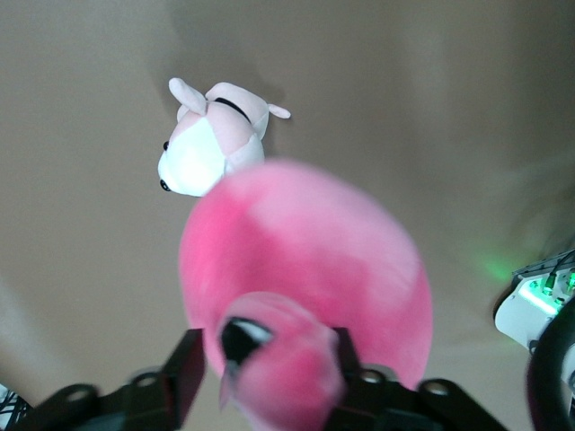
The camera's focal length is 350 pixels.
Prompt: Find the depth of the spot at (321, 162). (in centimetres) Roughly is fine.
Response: 54 centimetres

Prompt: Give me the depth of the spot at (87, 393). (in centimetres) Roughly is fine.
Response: 10 centimetres

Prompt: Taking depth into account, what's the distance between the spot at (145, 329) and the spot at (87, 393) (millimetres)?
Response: 542 millimetres

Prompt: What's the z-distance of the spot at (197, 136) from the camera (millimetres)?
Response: 341 millimetres

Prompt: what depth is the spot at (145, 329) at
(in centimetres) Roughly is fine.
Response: 59 centimetres

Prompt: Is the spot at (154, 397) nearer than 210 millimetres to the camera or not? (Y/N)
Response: Y

